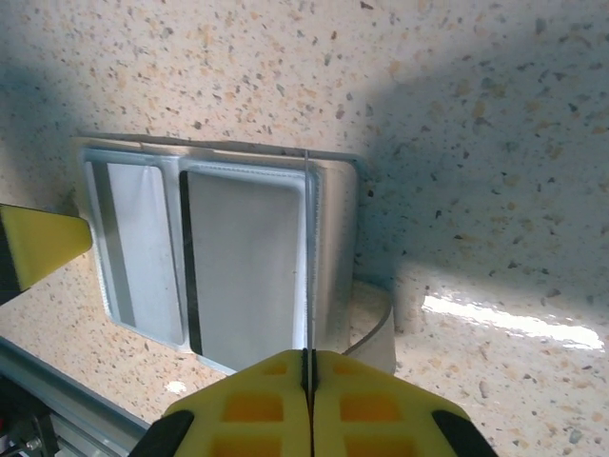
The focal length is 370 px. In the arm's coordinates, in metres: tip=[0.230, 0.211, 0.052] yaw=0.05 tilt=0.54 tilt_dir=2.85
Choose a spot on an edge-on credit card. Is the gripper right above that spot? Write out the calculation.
Edge-on credit card: pixel (306, 248)
Where the gripper would land: (371, 301)
Error right in the picture ≈ -0.020 m
Error up in the picture ≈ 0.019 m
Picture right, in the arm's axes = (cos(yaw), sin(yaw)) = (cos(0.05), sin(0.05)) = (0.999, 0.050)
Picture up, in the arm's axes = (-sin(yaw), cos(yaw)) = (-0.050, 0.999)
Move = error right × picture right + error up × picture up = -0.020 × (0.999, 0.050) + 0.019 × (-0.050, 0.999) = (-0.021, 0.018) m
New position = tip + move = (0.230, 0.211) + (-0.021, 0.018) = (0.209, 0.229) m
Distance to move = √((-0.021)² + 0.018²) = 0.028 m
Lined up (within 0.02 m)? 0.028 ≥ 0.02, so no
